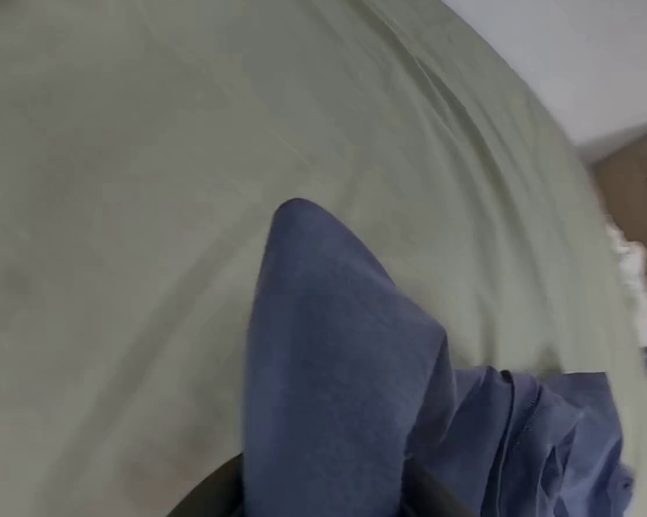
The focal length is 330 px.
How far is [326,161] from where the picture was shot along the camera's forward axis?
0.207 m

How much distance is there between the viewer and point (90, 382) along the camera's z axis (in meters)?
0.102

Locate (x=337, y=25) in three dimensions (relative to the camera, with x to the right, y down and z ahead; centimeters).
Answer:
(1.4, -25.0, 29.9)

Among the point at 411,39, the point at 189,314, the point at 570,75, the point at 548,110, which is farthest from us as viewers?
the point at 548,110

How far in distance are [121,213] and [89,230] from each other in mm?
16

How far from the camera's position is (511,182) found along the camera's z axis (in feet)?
1.199

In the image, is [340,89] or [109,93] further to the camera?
[340,89]

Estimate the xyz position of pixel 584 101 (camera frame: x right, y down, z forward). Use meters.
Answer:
(0.871, -0.564, 0.816)

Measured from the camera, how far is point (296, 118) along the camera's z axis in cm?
20.9

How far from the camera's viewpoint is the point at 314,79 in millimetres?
237

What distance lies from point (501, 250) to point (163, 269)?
0.922 ft

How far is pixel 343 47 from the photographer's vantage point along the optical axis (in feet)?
0.926

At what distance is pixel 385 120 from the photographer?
10.29 inches

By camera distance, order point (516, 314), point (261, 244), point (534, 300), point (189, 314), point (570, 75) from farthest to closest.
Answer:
point (570, 75) > point (534, 300) > point (516, 314) > point (261, 244) > point (189, 314)

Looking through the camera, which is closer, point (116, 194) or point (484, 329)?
point (116, 194)

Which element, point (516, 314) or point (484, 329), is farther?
point (516, 314)

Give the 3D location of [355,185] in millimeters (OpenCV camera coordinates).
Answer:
(21, -48, 212)

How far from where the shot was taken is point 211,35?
0.203 m

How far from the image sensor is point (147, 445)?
0.103 m

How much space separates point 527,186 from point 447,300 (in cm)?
29.8

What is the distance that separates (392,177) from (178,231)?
0.510ft

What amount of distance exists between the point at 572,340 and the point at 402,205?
29.1 centimetres

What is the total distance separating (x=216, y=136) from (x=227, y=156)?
0.015 metres
